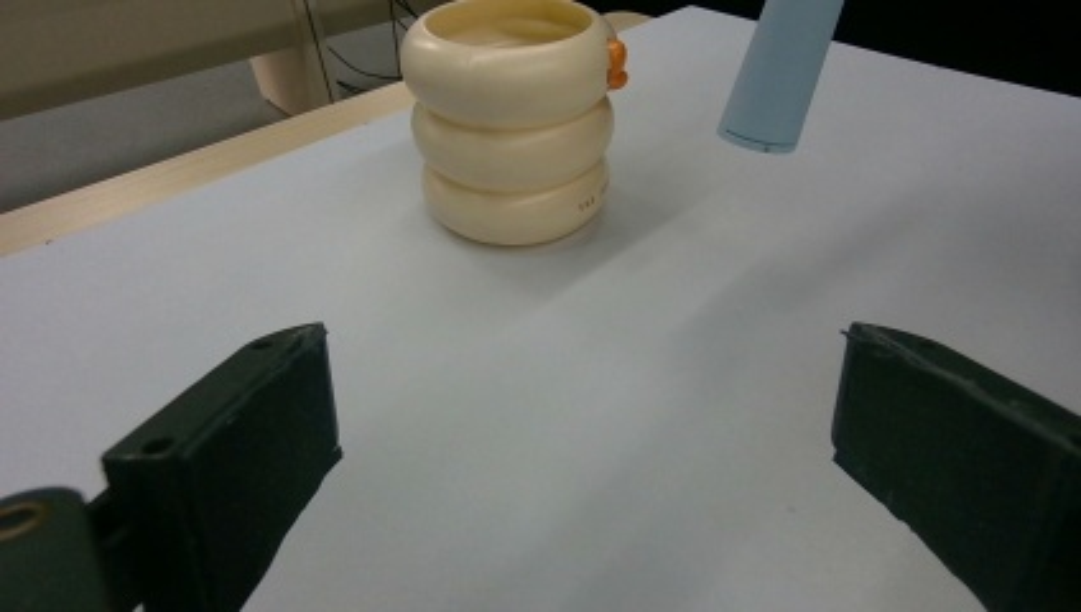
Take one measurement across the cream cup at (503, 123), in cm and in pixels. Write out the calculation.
Physical span ~ 9.7 cm
Edge pixels: (411, 123), (613, 123)
Apparent span = 613 - 411 = 202 px
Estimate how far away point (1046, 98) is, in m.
0.411
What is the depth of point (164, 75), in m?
1.357
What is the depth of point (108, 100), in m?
1.843
